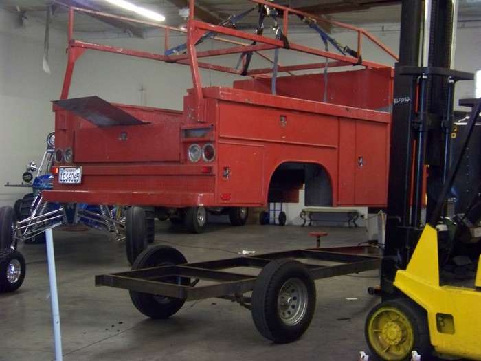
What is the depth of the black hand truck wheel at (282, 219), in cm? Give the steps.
Endpoints: (282, 211), (282, 225)
Actual span ~ 33.0 cm
Apparent span = 225 - 211 = 14 px
Focal length ~ 860 px
Depth = focal length * actual span / apparent span = 860 * 33.0 / 14 = 2027.1 cm
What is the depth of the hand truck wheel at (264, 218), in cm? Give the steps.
Endpoints: (264, 210), (264, 225)
Actual span ~ 32.4 cm
Apparent span = 225 - 210 = 15 px
Depth = focal length * actual span / apparent span = 860 * 32.4 / 15 = 1857.6 cm
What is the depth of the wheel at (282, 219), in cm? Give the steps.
Endpoints: (282, 211), (282, 225)
Actual span ~ 33.0 cm
Apparent span = 225 - 211 = 14 px
Depth = focal length * actual span / apparent span = 860 * 33.0 / 14 = 2027.1 cm
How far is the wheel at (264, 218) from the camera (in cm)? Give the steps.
Endpoints: (264, 210), (264, 225)
Actual span ~ 32.0 cm
Apparent span = 225 - 210 = 15 px
Depth = focal length * actual span / apparent span = 860 * 32.0 / 15 = 1834.7 cm
